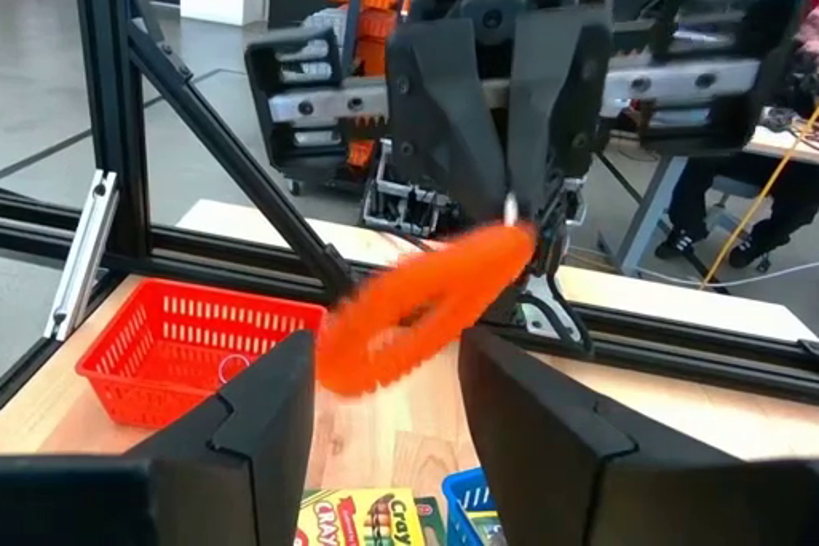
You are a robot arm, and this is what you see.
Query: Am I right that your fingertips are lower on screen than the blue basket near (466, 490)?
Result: No.
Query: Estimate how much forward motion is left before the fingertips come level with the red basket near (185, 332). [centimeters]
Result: Around 28.5 cm.
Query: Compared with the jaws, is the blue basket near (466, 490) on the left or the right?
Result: Right.
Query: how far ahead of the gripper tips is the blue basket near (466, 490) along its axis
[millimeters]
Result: Around 135 mm.
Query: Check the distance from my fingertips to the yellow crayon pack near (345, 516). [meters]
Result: Around 0.247 m.
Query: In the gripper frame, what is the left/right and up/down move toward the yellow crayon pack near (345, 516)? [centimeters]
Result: Left: 0.5 cm, down: 20.1 cm.
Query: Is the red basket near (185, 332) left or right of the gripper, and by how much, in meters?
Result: Left: 0.137 m.
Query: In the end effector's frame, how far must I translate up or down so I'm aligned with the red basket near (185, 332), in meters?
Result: Down: 0.152 m.
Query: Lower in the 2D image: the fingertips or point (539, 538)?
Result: Point (539, 538).
